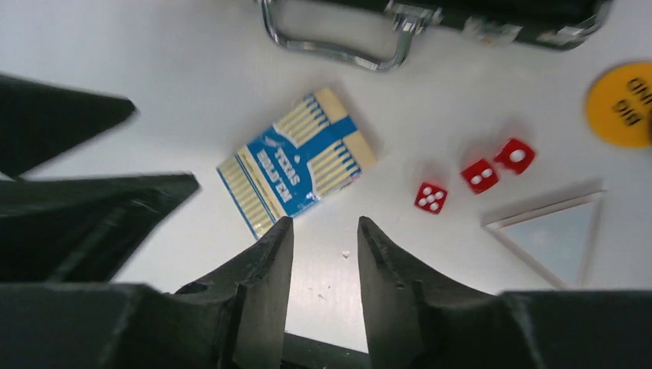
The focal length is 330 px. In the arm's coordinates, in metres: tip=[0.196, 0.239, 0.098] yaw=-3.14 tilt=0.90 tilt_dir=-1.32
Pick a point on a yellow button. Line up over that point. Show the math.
Yellow button: at (619, 100)
Spot straight below the gripper: (364, 204)
Gap right in the picture ≈ 0.150 m
Gap up in the picture ≈ 0.065 m
Picture right, in the arm's axes = (cos(yaw), sin(yaw)) = (cos(-3.14), sin(-3.14)) = (-1.000, -0.002)
Picture up, in the arm's axes = (-sin(yaw), cos(yaw)) = (0.002, -1.000)
Move = gap right × picture right + gap up × picture up = 0.150 × (-1.000, -0.002) + 0.065 × (0.002, -1.000) = (-0.150, -0.065) m
New position = tip + move = (0.196, 0.239) + (-0.150, -0.065) = (0.046, 0.174) m
Length of the move = √((-0.150)² + (-0.065)²) = 0.163 m
Lined up already (within 0.02 m)? 0.163 ≥ 0.02, so no
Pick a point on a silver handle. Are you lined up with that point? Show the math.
Silver handle: at (408, 24)
Spot straight below the gripper: (364, 204)
Gap right in the picture ≈ 0.032 m
Gap up in the picture ≈ 0.111 m
Picture right, in the arm's axes = (cos(yaw), sin(yaw)) = (cos(-3.14), sin(-3.14)) = (-1.000, -0.002)
Picture up, in the arm's axes = (-sin(yaw), cos(yaw)) = (0.002, -1.000)
Move = gap right × picture right + gap up × picture up = 0.032 × (-1.000, -0.002) + 0.111 × (0.002, -1.000) = (-0.032, -0.111) m
New position = tip + move = (0.196, 0.239) + (-0.032, -0.111) = (0.164, 0.128) m
Length of the move = √((-0.032)² + (-0.111)²) = 0.116 m
Lined up (within 0.02 m)? 0.116 ≥ 0.02, so no
